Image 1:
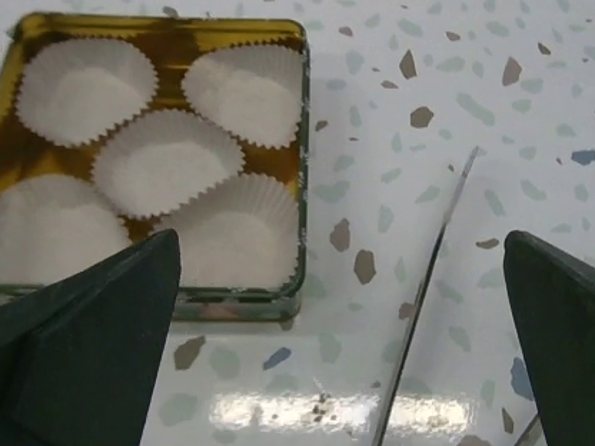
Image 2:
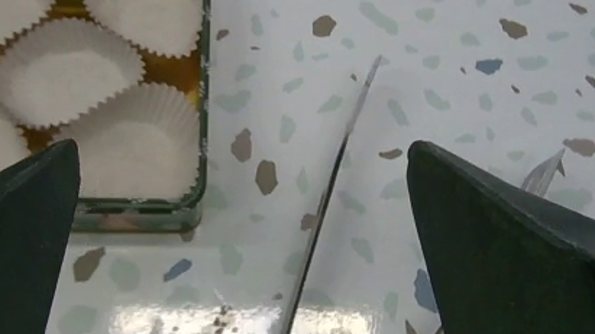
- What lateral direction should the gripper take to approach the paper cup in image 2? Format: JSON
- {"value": "left"}
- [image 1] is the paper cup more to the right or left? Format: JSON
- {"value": "left"}
